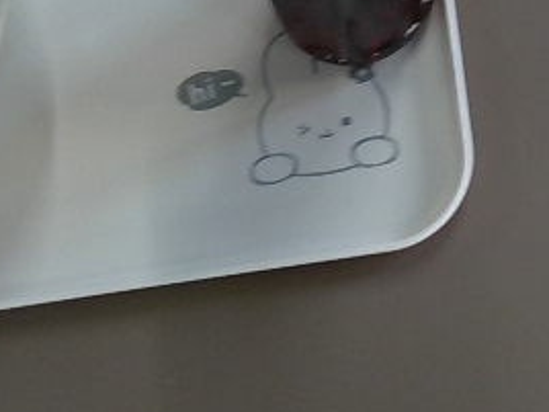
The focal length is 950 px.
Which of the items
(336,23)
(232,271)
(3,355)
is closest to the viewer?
(336,23)

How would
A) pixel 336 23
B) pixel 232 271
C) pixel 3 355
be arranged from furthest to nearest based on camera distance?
pixel 3 355
pixel 232 271
pixel 336 23

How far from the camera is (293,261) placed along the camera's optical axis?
0.36 metres

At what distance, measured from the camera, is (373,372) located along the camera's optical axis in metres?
0.36

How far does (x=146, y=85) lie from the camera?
0.41 m

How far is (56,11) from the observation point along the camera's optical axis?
0.42 meters

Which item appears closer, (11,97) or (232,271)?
(232,271)

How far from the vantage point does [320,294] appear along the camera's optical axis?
368 millimetres

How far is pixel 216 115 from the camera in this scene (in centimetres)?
39.3

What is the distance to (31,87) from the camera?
16.57 inches

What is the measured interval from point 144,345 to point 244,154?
8.6 cm

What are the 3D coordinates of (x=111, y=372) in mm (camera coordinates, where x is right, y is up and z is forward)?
(-64, -66, 388)

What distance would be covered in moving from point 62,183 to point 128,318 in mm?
64

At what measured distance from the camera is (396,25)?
1.158ft

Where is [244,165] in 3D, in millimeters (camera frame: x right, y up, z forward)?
(-11, 16, 385)

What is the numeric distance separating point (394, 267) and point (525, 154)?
6.6 cm

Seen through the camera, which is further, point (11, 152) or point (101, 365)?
point (11, 152)

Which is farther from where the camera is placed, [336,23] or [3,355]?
[3,355]

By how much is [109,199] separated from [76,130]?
3.4 cm

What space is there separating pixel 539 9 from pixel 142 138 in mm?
168

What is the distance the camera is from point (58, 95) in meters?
0.42

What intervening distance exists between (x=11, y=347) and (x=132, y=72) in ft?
0.40

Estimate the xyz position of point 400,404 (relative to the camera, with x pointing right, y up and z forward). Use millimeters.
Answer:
(47, -75, 350)
